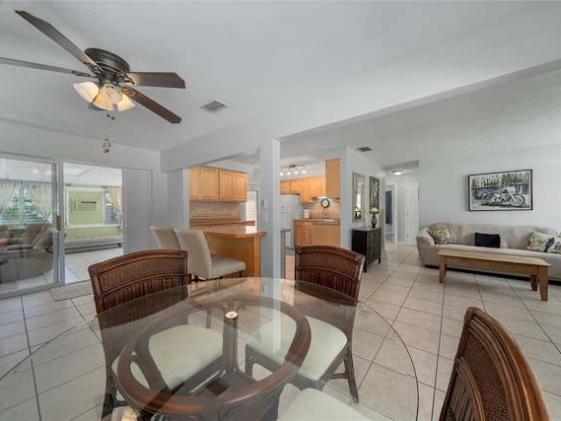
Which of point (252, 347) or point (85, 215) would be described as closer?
point (252, 347)

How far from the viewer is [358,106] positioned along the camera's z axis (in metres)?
1.96

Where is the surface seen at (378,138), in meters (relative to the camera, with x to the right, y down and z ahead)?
(1.67, -1.23, 3.78)

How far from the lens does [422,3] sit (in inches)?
51.8

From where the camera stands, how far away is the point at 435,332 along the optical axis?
2.08 m

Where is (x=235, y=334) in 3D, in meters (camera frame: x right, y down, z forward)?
(-0.26, 0.74, 1.35)

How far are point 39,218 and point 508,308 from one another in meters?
6.44

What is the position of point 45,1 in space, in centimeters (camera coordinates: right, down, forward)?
(-136, -121, 136)

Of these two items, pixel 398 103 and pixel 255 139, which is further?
pixel 255 139

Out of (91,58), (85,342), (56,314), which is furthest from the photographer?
(56,314)

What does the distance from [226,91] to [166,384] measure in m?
2.40

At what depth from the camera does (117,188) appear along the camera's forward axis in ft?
25.7

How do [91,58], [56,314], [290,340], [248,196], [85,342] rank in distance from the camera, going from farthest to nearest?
[248,196]
[56,314]
[85,342]
[91,58]
[290,340]

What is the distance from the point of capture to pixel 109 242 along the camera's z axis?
6970mm

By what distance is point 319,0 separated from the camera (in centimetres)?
132

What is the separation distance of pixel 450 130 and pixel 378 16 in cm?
286

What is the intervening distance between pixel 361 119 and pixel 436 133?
2.39 m

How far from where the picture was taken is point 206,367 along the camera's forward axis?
3.80ft

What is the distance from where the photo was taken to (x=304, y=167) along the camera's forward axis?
5.84 meters

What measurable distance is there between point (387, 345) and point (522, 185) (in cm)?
507

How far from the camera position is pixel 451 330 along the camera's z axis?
6.90 feet

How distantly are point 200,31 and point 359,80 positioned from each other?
131 cm

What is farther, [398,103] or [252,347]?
[398,103]
